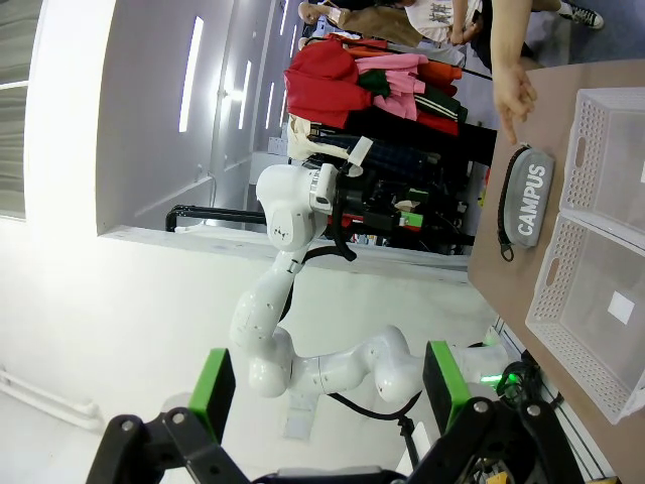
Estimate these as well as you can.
[INFO] the spot at (232, 155) or the spot at (410, 78) farther away: the spot at (232, 155)
[INFO] the spot at (462, 270) or the spot at (201, 285) farther away: the spot at (462, 270)
[INFO] depth at the spot at (433, 154): 1.90 meters
[INFO] sensor-to-spot at (66, 26) distance: 1.44 meters
[INFO] sensor-to-spot at (314, 443) distance: 2.34 meters
